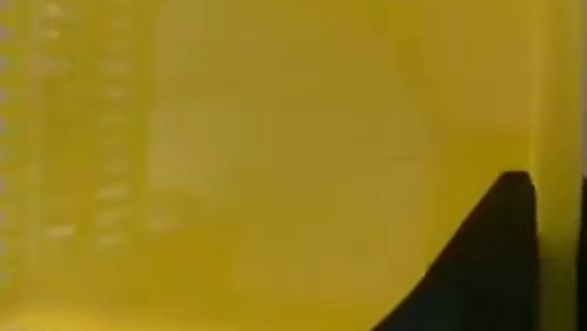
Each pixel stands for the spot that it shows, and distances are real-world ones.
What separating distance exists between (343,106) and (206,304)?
0.193ft

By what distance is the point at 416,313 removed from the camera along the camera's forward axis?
0.212 ft

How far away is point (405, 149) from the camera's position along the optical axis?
162 mm

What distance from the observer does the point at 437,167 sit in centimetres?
15.9

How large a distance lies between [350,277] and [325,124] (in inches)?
1.37

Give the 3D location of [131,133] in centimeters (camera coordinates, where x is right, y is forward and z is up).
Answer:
(-3.8, 19.5, 0.9)

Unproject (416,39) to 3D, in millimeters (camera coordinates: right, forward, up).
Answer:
(27, 159, 27)

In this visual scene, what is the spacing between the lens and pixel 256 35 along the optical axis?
0.177 meters

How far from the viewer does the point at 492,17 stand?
0.151 m

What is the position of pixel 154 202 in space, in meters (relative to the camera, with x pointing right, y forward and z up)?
(-0.032, 0.193, -0.008)

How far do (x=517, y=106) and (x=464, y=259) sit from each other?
0.278 ft

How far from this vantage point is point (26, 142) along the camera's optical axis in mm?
207

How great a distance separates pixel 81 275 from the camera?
0.204 metres

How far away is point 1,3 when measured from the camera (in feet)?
0.652

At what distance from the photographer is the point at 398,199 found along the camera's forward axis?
6.45 inches

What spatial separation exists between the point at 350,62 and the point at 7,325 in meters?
0.111
